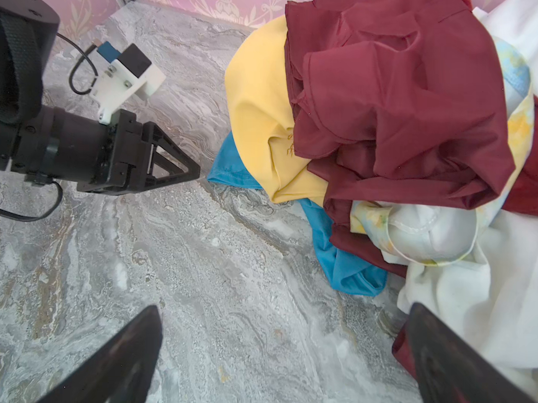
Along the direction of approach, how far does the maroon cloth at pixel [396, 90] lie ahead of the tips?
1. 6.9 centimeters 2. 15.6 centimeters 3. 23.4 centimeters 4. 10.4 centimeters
4.
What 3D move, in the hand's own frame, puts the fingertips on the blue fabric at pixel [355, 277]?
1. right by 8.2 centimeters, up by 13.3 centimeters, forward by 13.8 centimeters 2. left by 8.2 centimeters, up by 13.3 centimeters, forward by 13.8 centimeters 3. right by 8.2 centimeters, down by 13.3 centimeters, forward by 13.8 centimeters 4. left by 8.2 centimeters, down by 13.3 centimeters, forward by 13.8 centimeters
3.
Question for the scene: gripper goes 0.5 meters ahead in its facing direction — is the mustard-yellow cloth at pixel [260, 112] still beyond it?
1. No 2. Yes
1.
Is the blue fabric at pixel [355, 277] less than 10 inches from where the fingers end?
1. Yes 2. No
1.
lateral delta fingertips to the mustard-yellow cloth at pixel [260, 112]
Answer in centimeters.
left by 1.9 centimeters
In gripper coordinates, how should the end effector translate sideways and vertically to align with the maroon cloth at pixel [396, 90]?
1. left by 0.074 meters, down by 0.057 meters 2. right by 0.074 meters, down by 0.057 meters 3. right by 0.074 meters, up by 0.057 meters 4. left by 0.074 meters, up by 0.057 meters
3.
